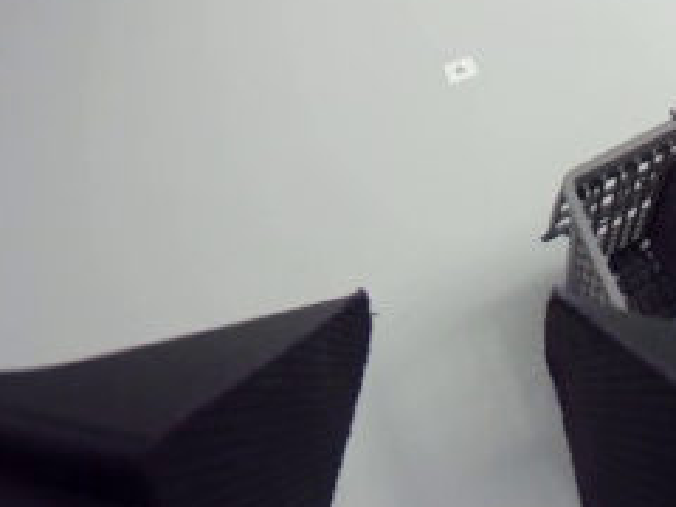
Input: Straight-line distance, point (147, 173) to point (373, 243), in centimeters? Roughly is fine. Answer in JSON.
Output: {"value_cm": 17}
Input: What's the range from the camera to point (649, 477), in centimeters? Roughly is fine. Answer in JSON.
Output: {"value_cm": 6}
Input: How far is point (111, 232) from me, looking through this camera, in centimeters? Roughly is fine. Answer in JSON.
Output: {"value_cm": 40}
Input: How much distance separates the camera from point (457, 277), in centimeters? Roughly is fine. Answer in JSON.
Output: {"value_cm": 33}
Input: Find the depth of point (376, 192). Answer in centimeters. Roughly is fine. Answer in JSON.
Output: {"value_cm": 36}
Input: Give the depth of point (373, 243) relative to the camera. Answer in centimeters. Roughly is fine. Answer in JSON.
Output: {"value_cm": 35}
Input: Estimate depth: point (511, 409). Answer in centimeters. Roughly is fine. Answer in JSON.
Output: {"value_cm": 30}
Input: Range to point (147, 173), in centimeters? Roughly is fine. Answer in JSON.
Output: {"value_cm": 41}
